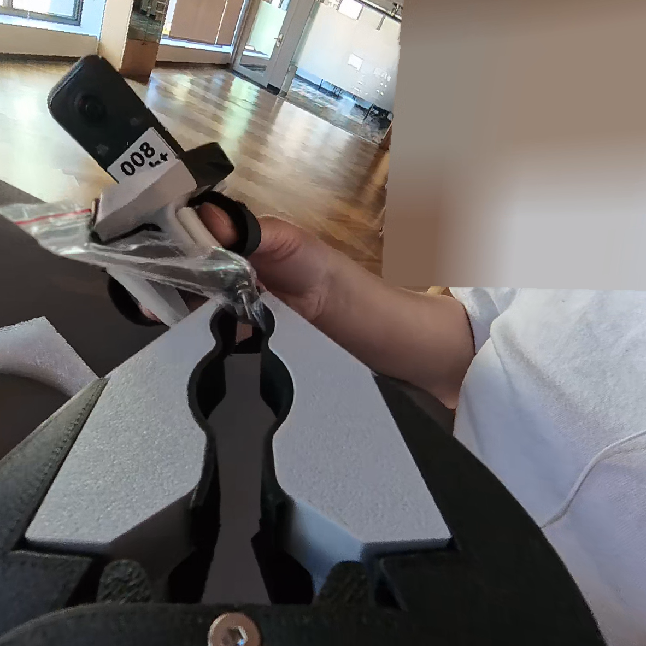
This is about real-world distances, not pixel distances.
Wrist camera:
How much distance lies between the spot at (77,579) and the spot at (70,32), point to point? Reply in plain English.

Looks like 6231 millimetres.

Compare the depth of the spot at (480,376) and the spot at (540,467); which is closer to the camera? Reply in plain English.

The spot at (540,467) is closer.

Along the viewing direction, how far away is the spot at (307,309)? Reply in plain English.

The camera is 291 millimetres from the spot at (307,309).

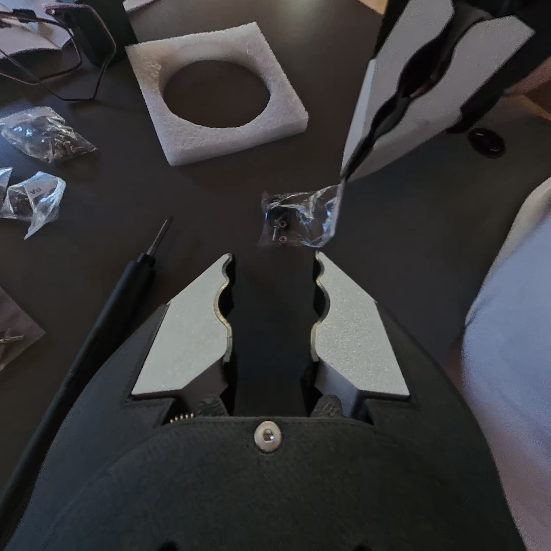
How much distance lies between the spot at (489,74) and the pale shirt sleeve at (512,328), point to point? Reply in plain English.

Looks like 138 millimetres.

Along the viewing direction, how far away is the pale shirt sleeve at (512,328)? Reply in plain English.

The camera is 135 millimetres from the pale shirt sleeve at (512,328).

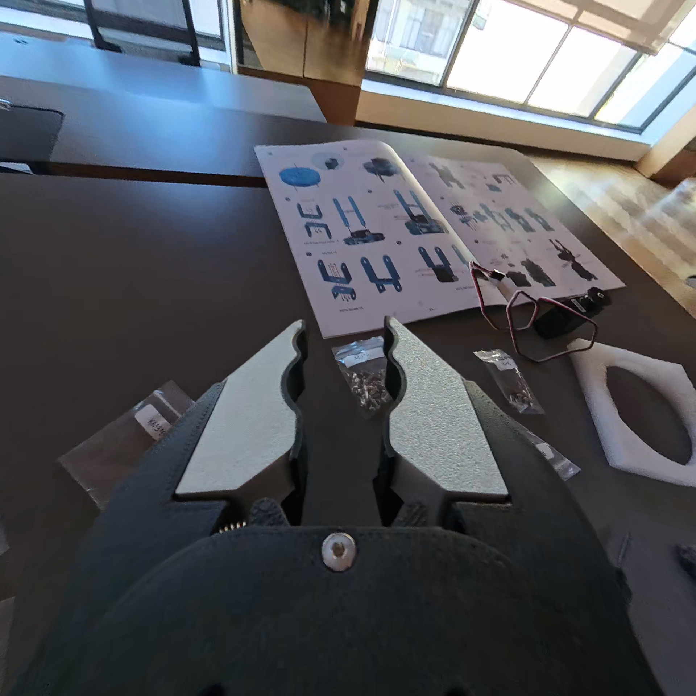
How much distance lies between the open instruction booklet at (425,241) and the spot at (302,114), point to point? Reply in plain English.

Looks like 1440 millimetres.

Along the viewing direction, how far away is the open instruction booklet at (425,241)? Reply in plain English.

The camera is 311 millimetres from the open instruction booklet at (425,241).

